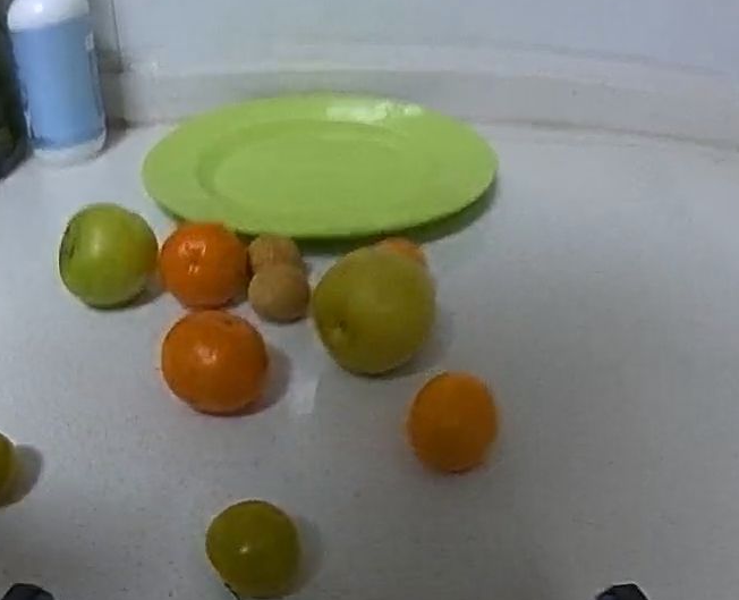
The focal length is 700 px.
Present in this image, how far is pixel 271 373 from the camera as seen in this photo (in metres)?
0.291

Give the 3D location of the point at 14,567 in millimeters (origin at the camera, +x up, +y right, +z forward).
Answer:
(-89, -121, 204)

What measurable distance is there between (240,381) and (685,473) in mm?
177

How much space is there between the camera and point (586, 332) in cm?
32.4

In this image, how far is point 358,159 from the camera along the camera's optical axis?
0.466 meters

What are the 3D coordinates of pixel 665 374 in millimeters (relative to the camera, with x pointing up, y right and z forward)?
(-31, 136, 300)

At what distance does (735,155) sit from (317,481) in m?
0.490

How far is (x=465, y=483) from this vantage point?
0.245m

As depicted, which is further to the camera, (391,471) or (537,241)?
(537,241)

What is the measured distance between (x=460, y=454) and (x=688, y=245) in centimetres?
25.2

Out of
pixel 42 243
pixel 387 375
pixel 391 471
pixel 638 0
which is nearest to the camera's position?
pixel 391 471

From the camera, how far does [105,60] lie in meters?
0.524

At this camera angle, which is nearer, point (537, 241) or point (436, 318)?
point (436, 318)

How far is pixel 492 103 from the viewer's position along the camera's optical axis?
54.3 centimetres

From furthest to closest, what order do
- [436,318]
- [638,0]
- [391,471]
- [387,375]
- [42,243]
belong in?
[638,0]
[42,243]
[436,318]
[387,375]
[391,471]

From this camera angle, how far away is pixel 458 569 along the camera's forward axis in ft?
0.702

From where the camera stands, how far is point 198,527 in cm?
22.4

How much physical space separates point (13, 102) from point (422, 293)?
1.218 ft

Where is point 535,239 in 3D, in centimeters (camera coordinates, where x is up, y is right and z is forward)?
(3.6, 9.5, 39.4)

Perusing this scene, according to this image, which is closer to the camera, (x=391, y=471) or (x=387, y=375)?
(x=391, y=471)

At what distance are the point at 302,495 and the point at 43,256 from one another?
23.1 centimetres

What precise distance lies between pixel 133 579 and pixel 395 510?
3.63 inches

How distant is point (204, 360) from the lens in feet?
0.828
